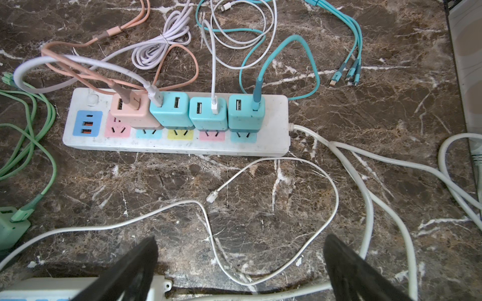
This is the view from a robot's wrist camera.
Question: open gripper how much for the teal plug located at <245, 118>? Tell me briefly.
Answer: 1.5 inches or so.

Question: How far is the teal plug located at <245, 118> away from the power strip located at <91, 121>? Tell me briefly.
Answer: 8.3 inches

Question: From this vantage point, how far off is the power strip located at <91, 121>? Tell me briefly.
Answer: 8.9 inches from the camera.

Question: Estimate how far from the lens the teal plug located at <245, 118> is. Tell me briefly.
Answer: About 7.2 inches.

